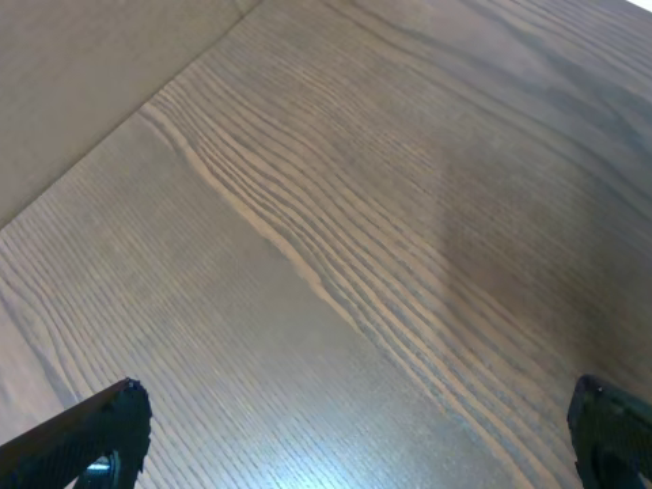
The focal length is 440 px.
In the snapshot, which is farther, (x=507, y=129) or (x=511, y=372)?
(x=507, y=129)

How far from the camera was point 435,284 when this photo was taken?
30.7 cm

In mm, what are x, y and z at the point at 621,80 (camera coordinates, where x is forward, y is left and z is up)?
(329, -230, 128)

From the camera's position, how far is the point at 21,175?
395mm

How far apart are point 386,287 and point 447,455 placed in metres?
0.115

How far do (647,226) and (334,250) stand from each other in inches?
8.61

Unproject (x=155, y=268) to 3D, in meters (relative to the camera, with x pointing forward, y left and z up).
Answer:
(0.360, 0.136, -0.019)

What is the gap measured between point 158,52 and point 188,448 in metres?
0.337

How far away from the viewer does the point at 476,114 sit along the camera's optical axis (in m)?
0.346

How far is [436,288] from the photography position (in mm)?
306

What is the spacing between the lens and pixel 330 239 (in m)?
0.336

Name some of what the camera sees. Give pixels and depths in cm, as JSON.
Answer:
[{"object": "counter", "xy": [251, 272], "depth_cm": 34.0}]

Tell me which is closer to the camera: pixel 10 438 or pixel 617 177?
pixel 617 177

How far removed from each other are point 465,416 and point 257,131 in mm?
277

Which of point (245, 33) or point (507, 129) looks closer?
point (507, 129)

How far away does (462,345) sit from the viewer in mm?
289

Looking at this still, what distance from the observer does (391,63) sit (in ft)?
1.249

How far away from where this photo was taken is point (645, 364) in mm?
262
